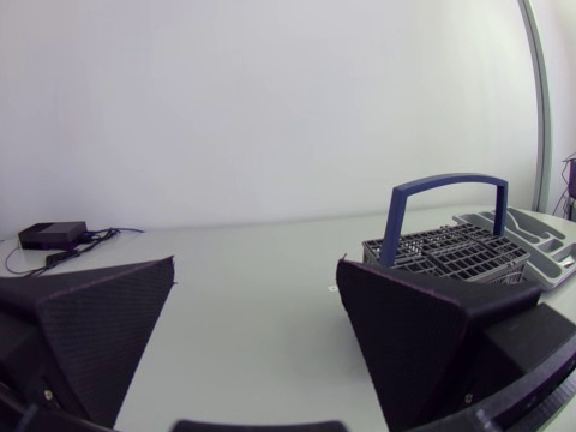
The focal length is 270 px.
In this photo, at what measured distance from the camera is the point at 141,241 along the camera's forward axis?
681mm

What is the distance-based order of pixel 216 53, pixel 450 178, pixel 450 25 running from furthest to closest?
pixel 450 25
pixel 216 53
pixel 450 178

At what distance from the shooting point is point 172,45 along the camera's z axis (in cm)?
62.2

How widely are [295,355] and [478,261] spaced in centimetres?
25.7

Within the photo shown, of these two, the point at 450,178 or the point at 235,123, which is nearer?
the point at 450,178

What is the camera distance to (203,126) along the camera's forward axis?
2.337 feet

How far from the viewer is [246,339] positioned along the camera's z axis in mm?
349

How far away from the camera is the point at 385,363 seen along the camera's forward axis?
0.070 metres

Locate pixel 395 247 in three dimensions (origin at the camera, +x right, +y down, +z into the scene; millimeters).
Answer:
(117, 35, 278)

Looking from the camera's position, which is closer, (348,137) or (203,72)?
(203,72)

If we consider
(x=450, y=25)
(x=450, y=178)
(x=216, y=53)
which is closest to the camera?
(x=450, y=178)

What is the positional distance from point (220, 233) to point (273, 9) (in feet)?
2.256

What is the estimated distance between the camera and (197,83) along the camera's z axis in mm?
671

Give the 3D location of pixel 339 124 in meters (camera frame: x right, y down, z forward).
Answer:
(0.156, -0.270, 0.770)

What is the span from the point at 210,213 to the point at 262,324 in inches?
19.00

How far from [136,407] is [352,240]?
23.03 inches

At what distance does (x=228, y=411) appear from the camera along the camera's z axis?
0.231 metres

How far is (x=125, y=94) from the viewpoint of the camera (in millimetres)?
641

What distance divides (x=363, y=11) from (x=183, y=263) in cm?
90.9

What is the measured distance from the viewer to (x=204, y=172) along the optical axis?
751 mm

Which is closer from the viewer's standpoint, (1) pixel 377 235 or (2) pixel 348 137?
(1) pixel 377 235

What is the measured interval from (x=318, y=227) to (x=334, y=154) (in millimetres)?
223

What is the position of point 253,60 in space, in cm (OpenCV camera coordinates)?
(-8.9, -44.0, 67.8)
